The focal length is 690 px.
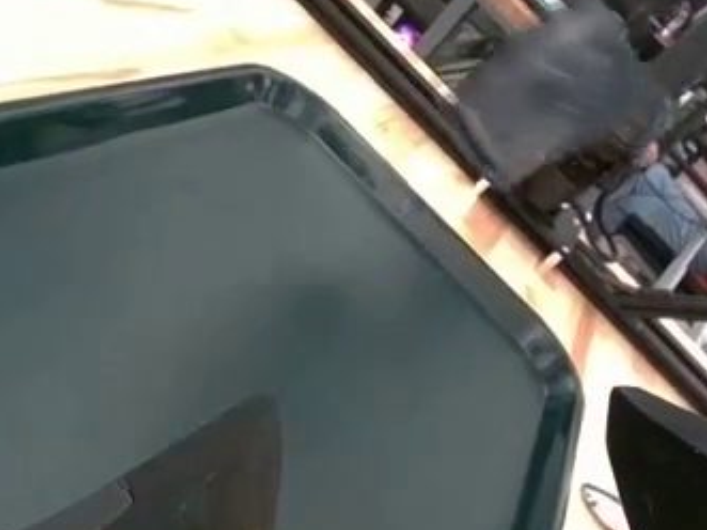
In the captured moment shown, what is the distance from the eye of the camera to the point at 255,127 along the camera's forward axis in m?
0.51

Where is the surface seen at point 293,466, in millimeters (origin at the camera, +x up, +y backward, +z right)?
(-94, -320, -28)

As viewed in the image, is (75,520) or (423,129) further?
(423,129)

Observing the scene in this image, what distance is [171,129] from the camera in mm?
440

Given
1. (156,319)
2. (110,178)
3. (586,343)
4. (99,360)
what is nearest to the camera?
(99,360)

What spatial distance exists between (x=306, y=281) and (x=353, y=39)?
0.42 metres

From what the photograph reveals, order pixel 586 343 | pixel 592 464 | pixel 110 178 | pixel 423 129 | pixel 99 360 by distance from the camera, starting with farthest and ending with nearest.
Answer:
pixel 423 129, pixel 586 343, pixel 592 464, pixel 110 178, pixel 99 360

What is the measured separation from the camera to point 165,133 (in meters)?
0.43

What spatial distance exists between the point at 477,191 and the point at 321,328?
384 millimetres

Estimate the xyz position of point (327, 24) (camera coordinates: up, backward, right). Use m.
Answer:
(0.261, -0.767, -0.027)

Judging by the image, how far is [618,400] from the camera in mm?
101

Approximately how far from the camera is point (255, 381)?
0.34m

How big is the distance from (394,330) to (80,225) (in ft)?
0.67

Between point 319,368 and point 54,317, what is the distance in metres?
0.14

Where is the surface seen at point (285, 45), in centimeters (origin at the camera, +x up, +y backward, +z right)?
(20.3, -65.5, -6.3)

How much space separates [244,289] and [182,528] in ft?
1.05

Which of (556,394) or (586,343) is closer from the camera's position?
(556,394)

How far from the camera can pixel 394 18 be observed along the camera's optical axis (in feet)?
9.59

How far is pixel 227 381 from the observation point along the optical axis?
1.082 feet

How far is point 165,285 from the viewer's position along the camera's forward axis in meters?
0.34

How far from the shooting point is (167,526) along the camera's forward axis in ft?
0.21

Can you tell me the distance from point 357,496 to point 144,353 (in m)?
0.12

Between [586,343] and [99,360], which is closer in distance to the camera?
[99,360]
